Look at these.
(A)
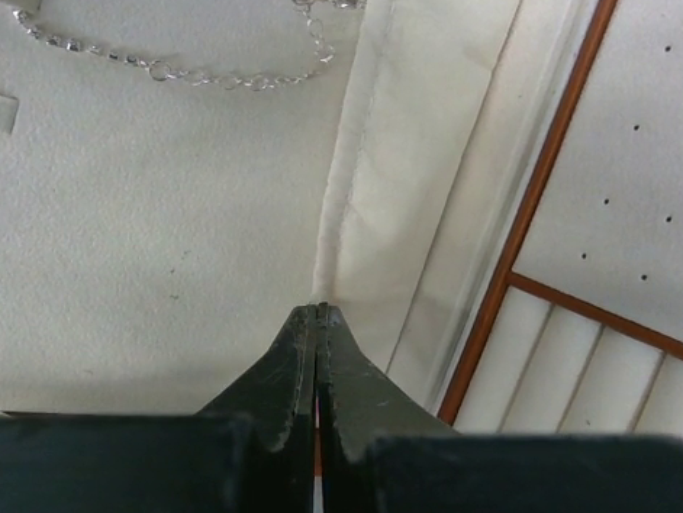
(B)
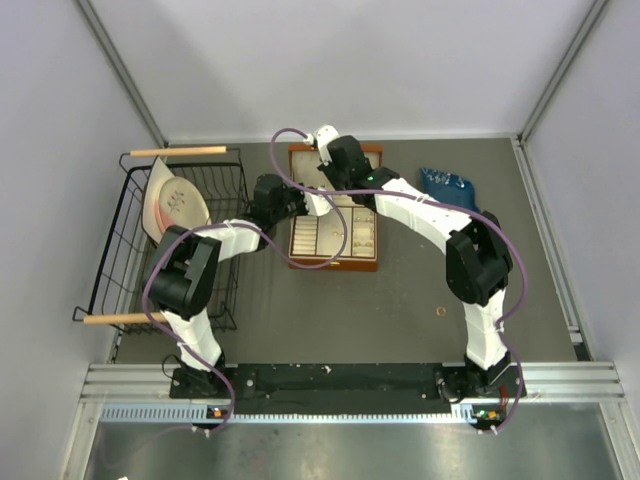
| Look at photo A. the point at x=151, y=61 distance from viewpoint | 12.5 cm |
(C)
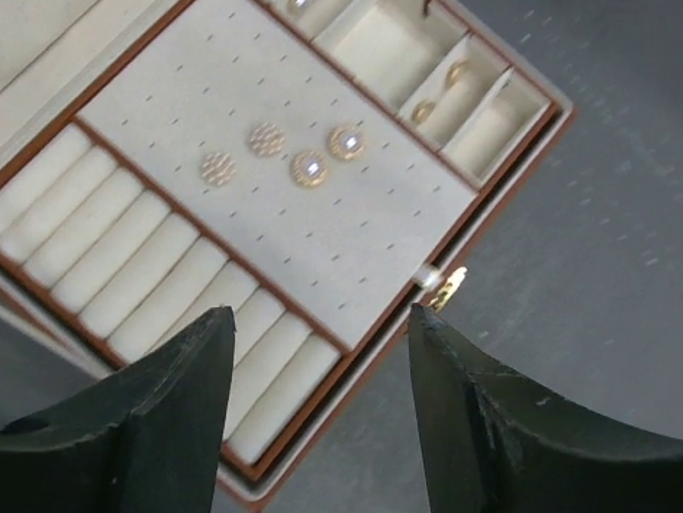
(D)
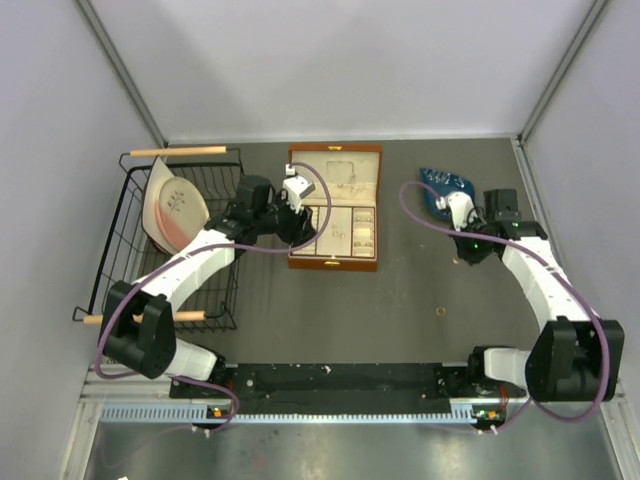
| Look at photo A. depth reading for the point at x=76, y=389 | 14.0 cm |
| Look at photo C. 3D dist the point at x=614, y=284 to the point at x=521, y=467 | 29.3 cm |
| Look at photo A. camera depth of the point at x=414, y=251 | 17.1 cm |
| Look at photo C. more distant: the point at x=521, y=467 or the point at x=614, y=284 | the point at x=614, y=284 |
